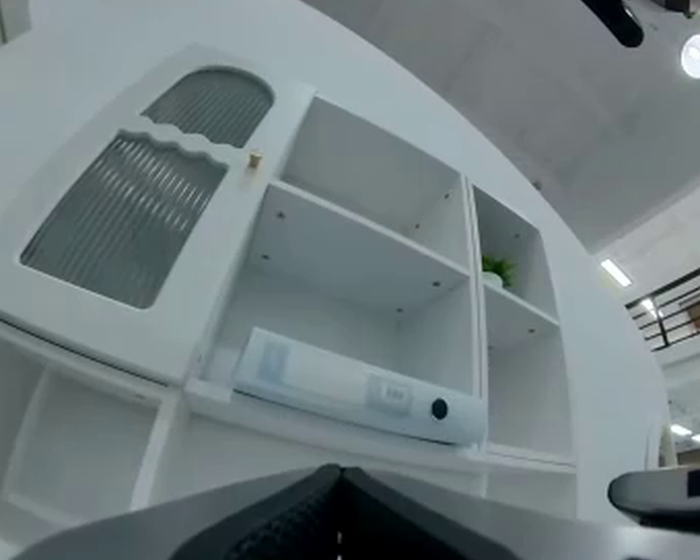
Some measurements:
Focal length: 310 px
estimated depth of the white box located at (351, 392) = 0.308 m.
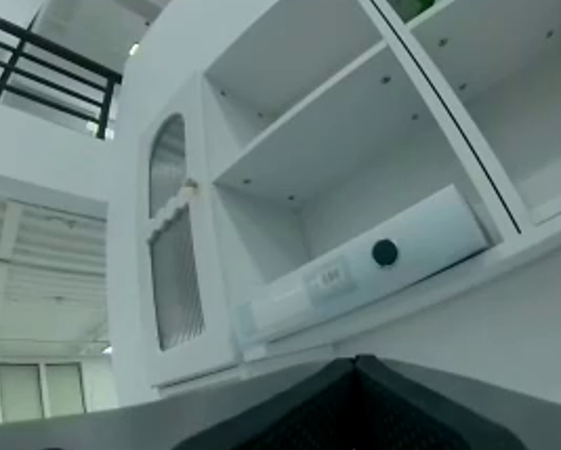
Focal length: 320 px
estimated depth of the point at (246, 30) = 0.648 m.
